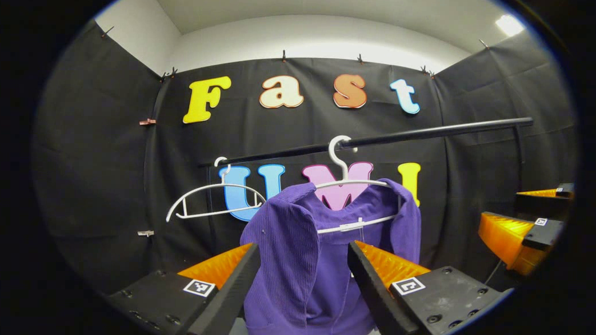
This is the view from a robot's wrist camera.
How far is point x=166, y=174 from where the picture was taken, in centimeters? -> About 83.1 cm from the camera.
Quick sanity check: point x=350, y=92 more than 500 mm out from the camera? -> Yes.
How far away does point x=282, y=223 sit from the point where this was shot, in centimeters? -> Roughly 28.2 cm from the viewpoint.
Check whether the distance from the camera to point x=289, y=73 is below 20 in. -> No.
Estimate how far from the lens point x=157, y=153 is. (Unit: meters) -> Approximately 0.829 m.
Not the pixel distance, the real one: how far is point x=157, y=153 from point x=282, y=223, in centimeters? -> It's about 97.9 cm.
